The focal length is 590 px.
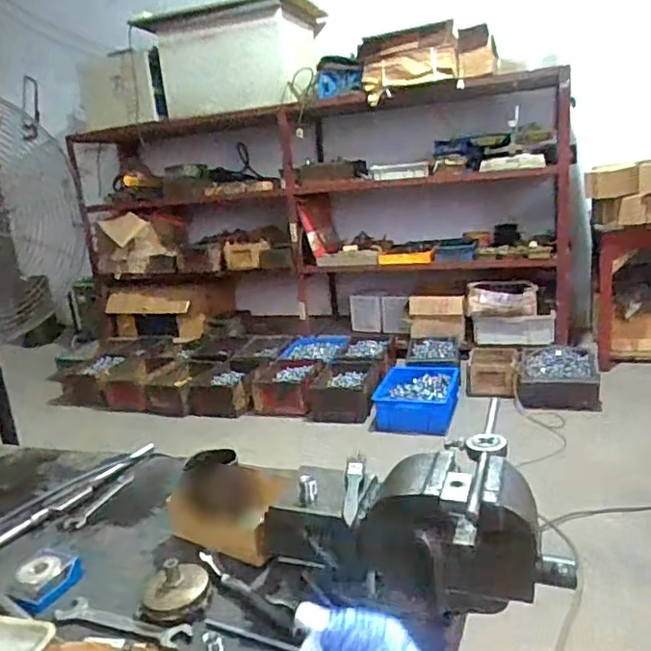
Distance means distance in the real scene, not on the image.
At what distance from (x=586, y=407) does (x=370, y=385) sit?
0.995m

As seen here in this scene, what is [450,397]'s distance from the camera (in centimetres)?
247.7

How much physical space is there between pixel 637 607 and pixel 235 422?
73.93 inches

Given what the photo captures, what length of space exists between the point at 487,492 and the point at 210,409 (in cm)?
243.8

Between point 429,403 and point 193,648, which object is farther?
point 429,403

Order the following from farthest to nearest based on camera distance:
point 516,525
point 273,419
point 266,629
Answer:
point 273,419 > point 266,629 > point 516,525

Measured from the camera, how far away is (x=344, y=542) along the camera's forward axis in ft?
2.142

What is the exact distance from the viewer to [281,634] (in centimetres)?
62.9

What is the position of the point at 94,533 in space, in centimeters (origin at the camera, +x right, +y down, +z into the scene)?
(-33.5, 30.2, 85.8)

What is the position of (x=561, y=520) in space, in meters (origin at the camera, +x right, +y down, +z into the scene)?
(0.709, 0.585, 1.770)

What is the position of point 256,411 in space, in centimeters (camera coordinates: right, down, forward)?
(-33.2, 41.5, 284.2)

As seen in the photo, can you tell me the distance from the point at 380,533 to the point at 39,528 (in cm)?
55.1

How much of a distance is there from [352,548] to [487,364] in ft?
7.434

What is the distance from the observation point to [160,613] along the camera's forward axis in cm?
65.7

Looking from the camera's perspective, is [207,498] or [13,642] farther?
[207,498]

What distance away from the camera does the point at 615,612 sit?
1.455 m

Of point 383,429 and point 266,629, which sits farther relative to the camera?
point 383,429

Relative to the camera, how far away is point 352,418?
2.627 m

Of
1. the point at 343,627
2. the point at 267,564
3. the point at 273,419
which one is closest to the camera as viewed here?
the point at 343,627

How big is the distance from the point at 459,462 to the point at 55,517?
2.051 feet

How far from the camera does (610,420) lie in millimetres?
2623

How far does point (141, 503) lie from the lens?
0.936 m

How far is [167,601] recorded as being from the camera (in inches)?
25.96
